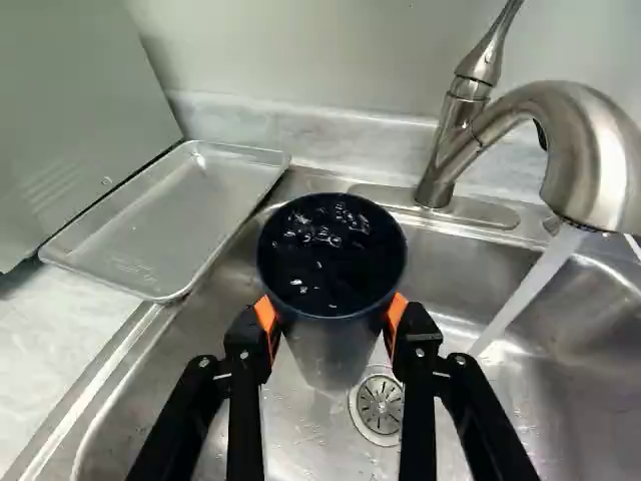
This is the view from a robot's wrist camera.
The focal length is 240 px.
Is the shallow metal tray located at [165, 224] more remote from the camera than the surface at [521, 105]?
yes
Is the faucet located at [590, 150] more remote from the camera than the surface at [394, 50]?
no
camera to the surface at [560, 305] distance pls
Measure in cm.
35.4 cm
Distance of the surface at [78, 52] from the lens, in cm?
28.7 cm
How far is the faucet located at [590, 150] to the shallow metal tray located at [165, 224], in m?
0.458 m
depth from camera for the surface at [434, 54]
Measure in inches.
13.0 in
